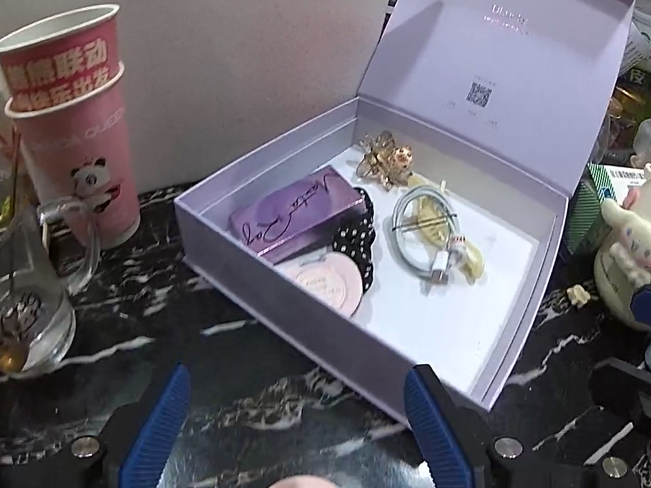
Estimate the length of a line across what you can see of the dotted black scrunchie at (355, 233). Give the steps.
Real span ≈ 3.0 cm
Edge pixels: (332, 238), (374, 241)
Span in the image = sqrt((374 - 332)^2 + (241 - 238)^2) = 42 px
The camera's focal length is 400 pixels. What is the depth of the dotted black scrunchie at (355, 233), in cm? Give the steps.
Depth = focal length * real span / span in the image = 400 * 3.0 / 42 = 28.6 cm
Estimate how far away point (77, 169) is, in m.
0.23
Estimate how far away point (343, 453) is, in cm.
19.9
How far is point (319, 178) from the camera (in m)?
0.30
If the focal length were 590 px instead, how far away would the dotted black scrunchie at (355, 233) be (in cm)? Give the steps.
Depth = focal length * real span / span in the image = 590 * 3.0 / 42 = 42.1 cm
